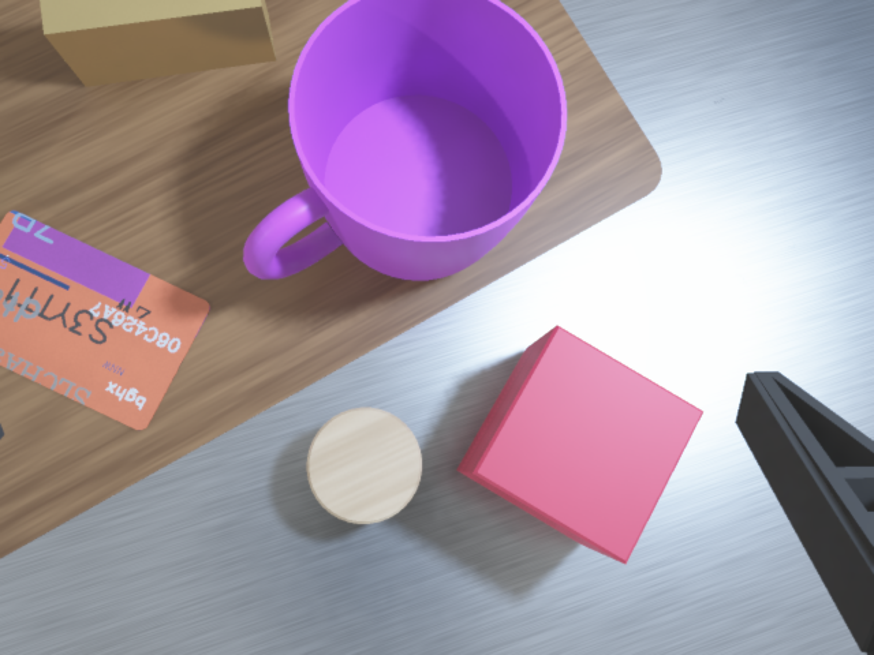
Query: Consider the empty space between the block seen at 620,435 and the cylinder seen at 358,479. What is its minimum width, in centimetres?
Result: About 1.4 centimeters.
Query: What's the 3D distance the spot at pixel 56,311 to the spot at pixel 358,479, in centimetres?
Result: About 13.2 centimeters.
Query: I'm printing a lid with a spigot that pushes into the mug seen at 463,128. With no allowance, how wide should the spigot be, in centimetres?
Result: About 8.2 centimeters.
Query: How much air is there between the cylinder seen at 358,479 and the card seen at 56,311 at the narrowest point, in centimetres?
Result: About 5.9 centimeters.
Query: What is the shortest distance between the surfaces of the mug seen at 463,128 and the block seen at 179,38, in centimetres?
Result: About 3.8 centimeters.
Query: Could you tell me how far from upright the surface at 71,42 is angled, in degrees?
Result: About 0°.
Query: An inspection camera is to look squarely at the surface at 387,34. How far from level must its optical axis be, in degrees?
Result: About 3°.
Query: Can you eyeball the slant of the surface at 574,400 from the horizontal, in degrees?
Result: About 0°.
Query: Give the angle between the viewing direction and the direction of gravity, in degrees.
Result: About 10°.
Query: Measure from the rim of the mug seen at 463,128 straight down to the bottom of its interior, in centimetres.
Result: About 6.6 centimeters.
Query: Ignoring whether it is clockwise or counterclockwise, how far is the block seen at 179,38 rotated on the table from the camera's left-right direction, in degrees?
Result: About 11°.
